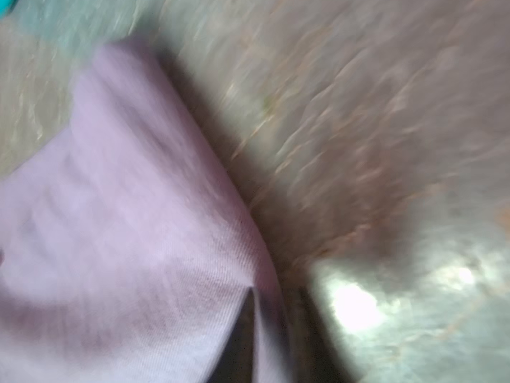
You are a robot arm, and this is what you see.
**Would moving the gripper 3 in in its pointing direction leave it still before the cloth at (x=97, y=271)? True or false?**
false

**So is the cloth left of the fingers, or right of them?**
left

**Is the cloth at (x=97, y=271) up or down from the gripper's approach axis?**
down

